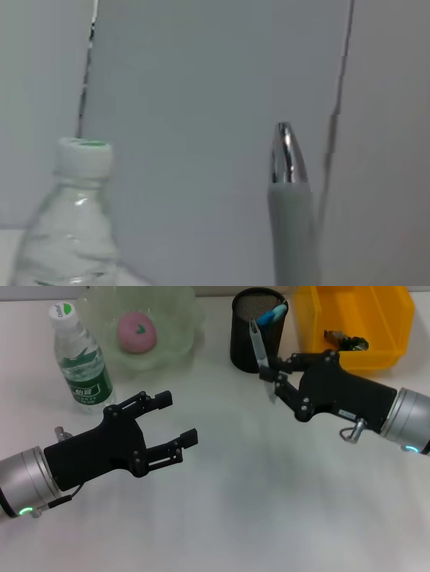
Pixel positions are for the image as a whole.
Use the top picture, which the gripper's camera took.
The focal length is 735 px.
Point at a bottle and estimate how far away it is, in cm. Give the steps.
Position in the image: (67, 269)
Opposite edges: (23, 240), (116, 251)
Apparent size = √((116 - 23)² + (251 - 240)²) = 94 px
True size ≈ 5.1 cm
Distance = focal length · true size / apparent size = 735 · 5.1 / 94 = 39.9 cm
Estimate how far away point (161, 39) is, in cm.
77.0
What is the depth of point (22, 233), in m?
0.858
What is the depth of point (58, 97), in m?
0.878
